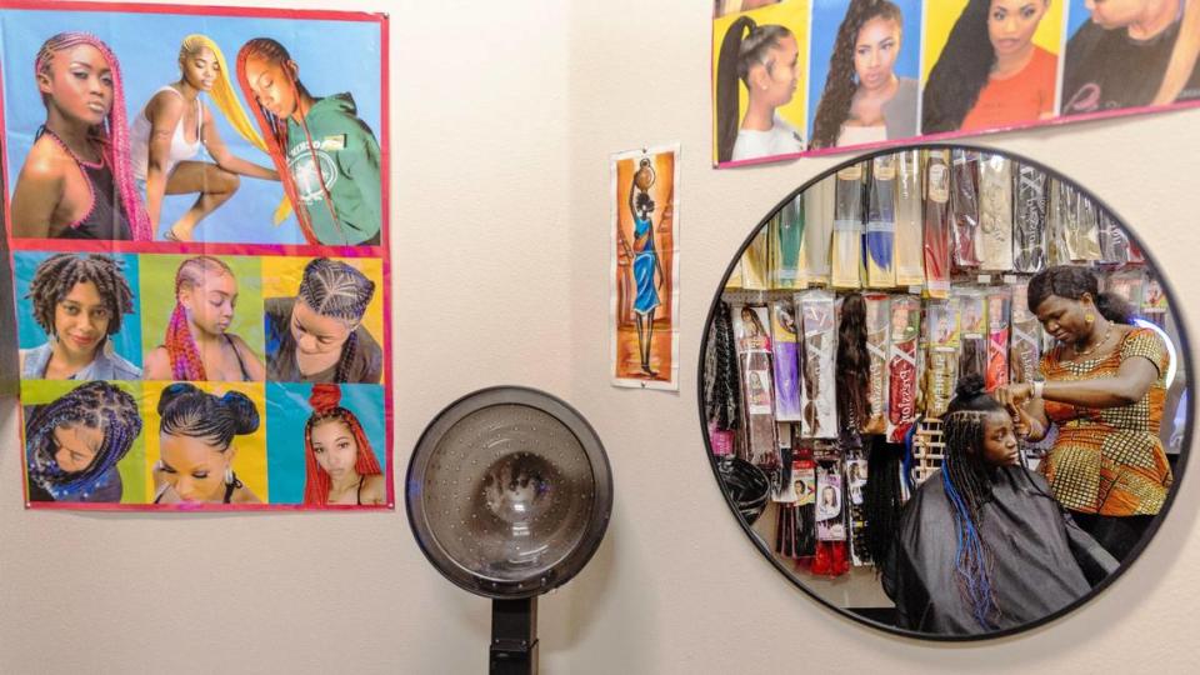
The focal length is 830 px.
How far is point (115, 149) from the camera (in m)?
1.90
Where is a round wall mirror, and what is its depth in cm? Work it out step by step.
Pixel: (946, 393)
Edge pixels: (778, 205), (1115, 576)
Size in pixels = sqrt((1115 - 778)^2 + (576 - 205)^2) = 501 px
Real size ≈ 85.5 cm
Depth = focal length * real size / size in pixels = 830 * 85.5 / 501 = 141.6 cm
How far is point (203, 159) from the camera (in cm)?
191.0
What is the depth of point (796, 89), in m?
1.59
